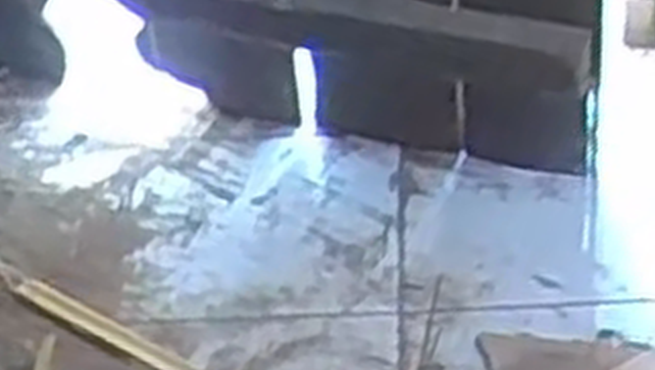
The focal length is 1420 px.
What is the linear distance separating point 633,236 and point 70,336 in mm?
616

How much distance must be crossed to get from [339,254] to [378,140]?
18.4 cm

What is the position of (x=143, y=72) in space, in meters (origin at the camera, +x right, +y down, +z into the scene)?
(-0.226, -0.139, 1.781)

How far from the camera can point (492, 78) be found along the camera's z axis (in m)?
1.587

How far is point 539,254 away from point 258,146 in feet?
1.318

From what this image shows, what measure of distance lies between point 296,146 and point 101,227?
0.264 meters

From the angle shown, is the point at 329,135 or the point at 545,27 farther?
the point at 329,135

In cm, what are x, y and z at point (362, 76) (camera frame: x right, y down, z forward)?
(4.0, -12.4, 162.9)

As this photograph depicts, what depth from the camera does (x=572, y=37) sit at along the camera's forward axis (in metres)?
1.558

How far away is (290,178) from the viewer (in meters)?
1.673

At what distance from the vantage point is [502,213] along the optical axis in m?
1.600

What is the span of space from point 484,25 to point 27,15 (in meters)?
0.612

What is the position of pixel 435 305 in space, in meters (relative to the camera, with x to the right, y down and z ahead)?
(0.113, 0.126, 1.487)

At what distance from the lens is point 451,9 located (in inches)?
59.99

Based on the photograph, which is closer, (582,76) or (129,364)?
(129,364)

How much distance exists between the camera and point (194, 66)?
5.692 ft

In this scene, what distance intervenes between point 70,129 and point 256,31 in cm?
30.2

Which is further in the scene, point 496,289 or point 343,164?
point 343,164

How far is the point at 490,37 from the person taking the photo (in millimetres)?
1544

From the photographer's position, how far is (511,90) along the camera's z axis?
1.600 m

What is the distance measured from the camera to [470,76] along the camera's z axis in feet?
5.195
